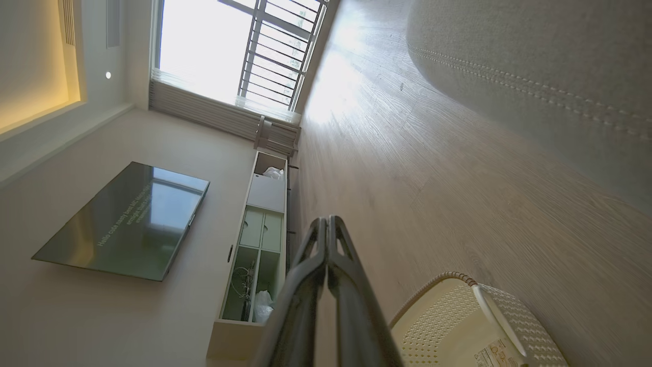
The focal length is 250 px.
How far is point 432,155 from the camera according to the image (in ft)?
2.46

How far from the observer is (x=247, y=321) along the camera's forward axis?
1.28 metres

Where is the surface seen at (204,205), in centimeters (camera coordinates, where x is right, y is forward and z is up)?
(-101.6, 211.1, -19.5)

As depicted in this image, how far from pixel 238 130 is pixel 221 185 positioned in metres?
1.08

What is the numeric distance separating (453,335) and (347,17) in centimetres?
246.2

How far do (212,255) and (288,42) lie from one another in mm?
2526

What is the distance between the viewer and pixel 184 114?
303.5 cm

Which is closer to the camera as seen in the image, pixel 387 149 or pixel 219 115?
pixel 387 149

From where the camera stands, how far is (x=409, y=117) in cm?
91.2

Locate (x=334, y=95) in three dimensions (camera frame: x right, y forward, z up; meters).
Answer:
(0.073, 2.031, 0.705)

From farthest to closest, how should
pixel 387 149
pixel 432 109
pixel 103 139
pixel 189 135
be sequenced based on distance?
1. pixel 189 135
2. pixel 103 139
3. pixel 387 149
4. pixel 432 109

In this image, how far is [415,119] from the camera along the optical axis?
2.858ft

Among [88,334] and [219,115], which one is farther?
[219,115]

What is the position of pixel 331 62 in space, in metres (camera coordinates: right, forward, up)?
(0.062, 2.389, 1.138)

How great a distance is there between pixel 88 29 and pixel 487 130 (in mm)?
3070

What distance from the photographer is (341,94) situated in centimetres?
186.0

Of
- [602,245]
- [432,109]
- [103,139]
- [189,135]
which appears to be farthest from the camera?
[189,135]

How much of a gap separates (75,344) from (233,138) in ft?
8.02

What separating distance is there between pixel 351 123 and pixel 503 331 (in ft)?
4.27

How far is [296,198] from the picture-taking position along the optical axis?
2.51m

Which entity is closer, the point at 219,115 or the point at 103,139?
the point at 103,139

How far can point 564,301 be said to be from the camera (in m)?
0.38

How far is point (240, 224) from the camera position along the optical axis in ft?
5.61
